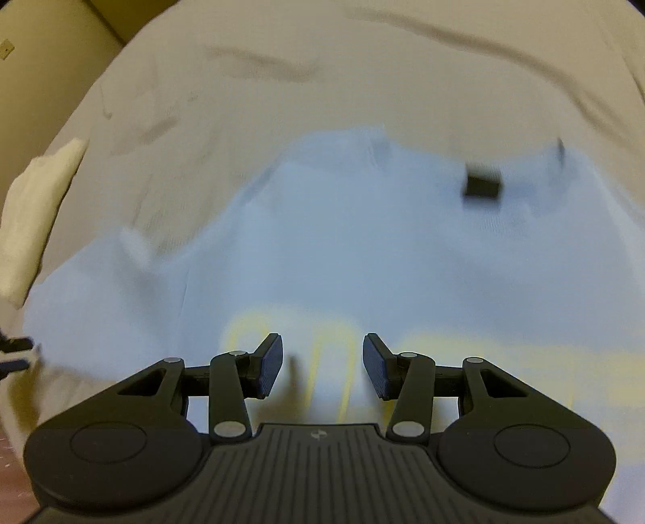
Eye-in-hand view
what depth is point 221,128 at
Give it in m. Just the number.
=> 0.274
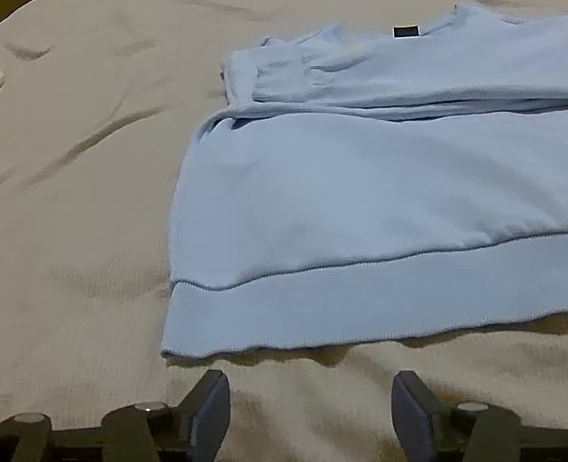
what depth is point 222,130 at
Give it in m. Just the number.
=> 0.470
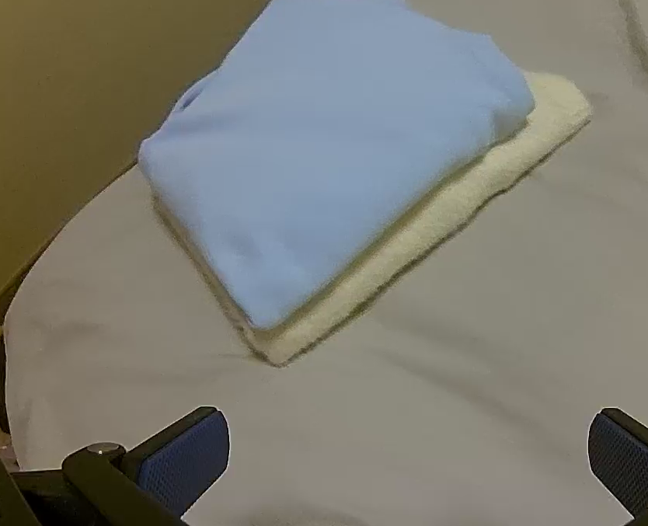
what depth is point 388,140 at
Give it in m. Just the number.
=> 0.382
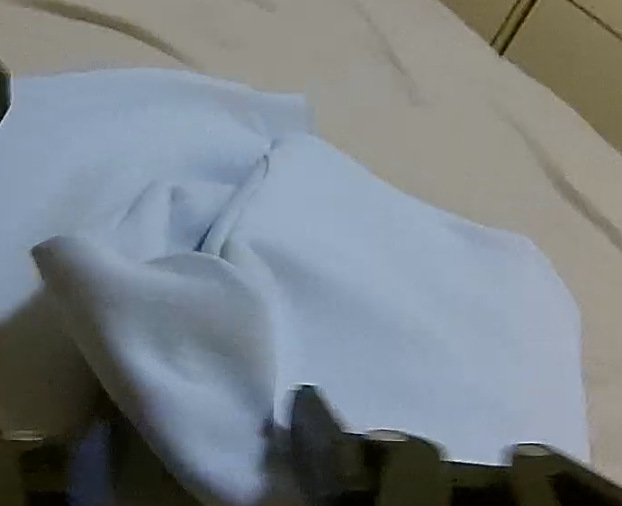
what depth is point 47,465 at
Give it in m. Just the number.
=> 0.088
